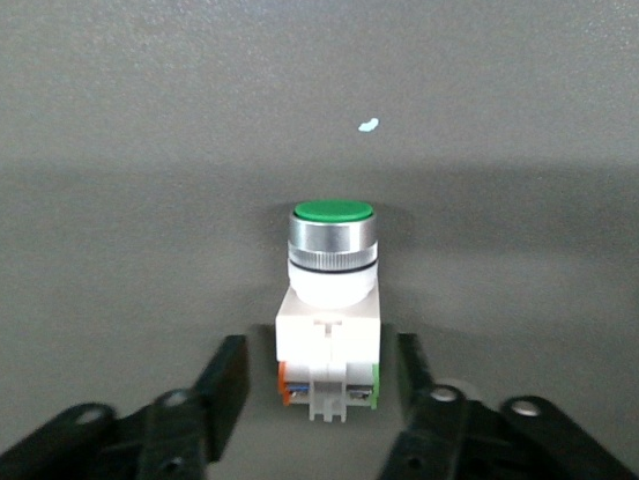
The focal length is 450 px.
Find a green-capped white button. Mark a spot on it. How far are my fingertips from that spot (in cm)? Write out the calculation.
Where the fingertips would meet: at (323, 376), depth: about 16.4 cm
Green-capped white button: at (331, 307), depth: about 13.2 cm
Forward = object depth - fingertip depth = 13.2 - 16.4 = -3.2 cm
Right of the fingertips: about 0.4 cm
Down from the fingertips: about -3.3 cm
Total distance = sqrt(forward^2 + right^2 + down^2) = sqrt((-3.2)^2 + 0.4^2 + (-3.3)^2) = 4.6 cm
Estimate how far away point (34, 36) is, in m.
0.14
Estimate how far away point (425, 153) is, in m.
0.15
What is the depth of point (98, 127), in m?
0.15
